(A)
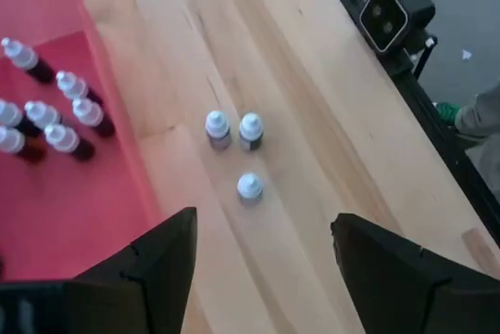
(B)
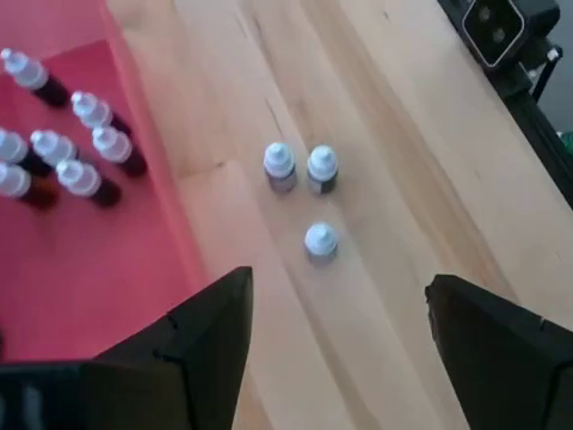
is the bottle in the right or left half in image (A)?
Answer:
left
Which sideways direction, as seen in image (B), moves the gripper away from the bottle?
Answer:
right
